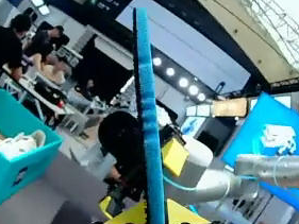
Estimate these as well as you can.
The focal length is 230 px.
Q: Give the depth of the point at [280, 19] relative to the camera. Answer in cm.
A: 466
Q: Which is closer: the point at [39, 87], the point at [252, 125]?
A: point at [252, 125]
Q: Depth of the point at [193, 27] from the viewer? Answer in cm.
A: 655
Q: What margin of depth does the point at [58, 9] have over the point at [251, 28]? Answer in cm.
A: 99
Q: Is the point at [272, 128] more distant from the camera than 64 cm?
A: Yes
